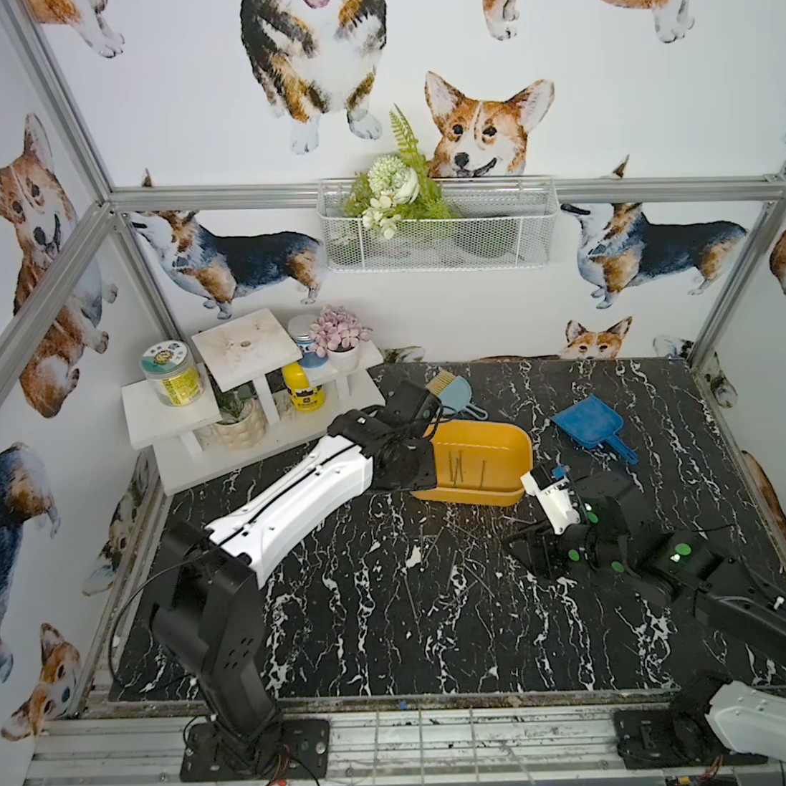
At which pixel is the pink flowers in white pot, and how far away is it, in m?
(336, 334), 0.929 m
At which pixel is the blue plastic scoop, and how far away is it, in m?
(592, 422), 1.135 m
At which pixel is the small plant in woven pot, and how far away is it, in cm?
(241, 426), 102.4 cm
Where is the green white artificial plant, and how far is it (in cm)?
(393, 190), 80.4 cm
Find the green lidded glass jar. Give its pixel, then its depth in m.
(170, 365), 0.902 m
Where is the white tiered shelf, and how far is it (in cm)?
(251, 401), 105.1 cm
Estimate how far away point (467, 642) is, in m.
0.850
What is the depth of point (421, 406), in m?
0.685
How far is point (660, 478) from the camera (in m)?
1.045
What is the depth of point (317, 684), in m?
0.811
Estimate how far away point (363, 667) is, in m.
0.827
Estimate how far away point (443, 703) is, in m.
0.808
